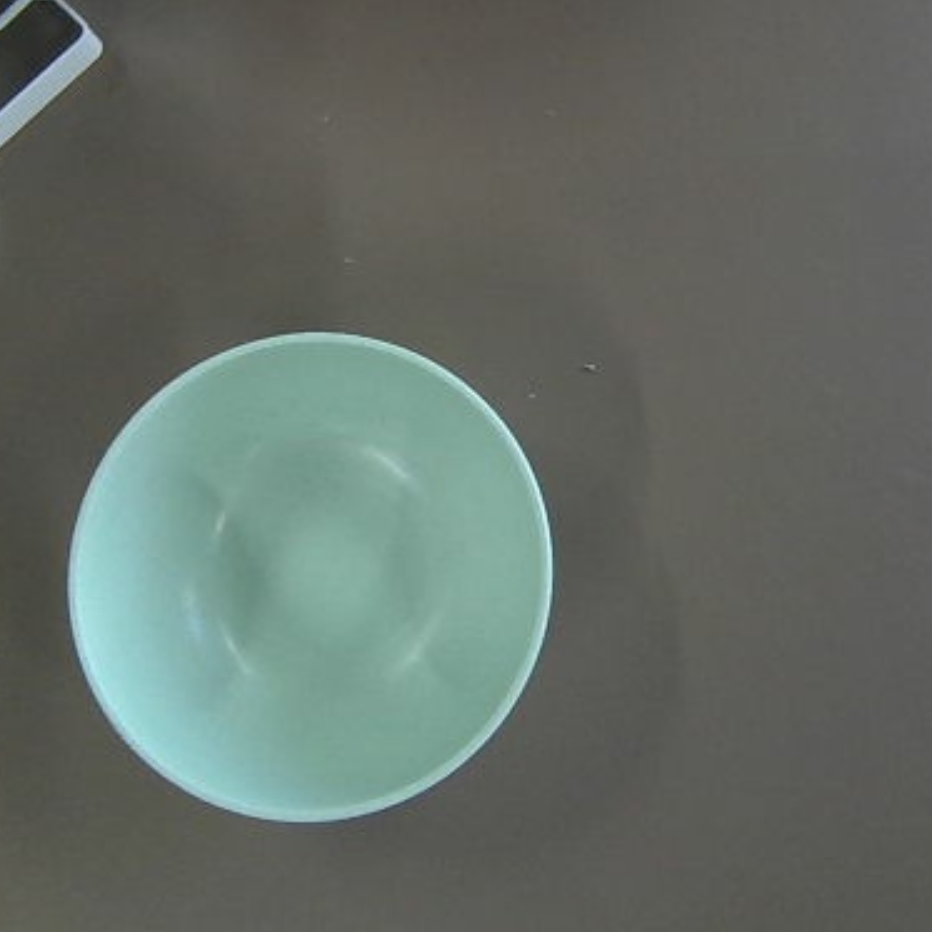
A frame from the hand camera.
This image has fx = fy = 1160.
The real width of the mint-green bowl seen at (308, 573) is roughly 13.5 cm.
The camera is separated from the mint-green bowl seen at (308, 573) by 37.8 cm.
